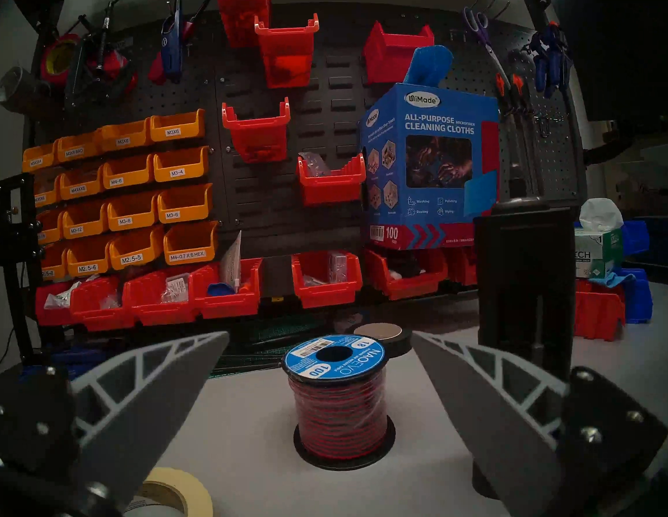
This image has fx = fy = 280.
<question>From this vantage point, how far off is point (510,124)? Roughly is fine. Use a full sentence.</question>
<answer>The range from the camera to point (510,124) is 64 centimetres.</answer>
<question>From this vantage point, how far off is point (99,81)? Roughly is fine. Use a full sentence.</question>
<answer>The range from the camera to point (99,81) is 36 centimetres.</answer>
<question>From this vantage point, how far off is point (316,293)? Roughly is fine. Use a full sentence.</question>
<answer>The range from the camera to point (316,293) is 42 centimetres.</answer>
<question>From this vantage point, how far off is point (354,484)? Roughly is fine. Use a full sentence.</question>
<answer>The range from the camera to point (354,484) is 20 centimetres.</answer>
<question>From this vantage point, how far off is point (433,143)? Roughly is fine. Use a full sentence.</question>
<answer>The range from the camera to point (433,143) is 40 centimetres.</answer>
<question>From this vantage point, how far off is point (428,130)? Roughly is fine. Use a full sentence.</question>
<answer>The range from the camera to point (428,130) is 39 centimetres.</answer>
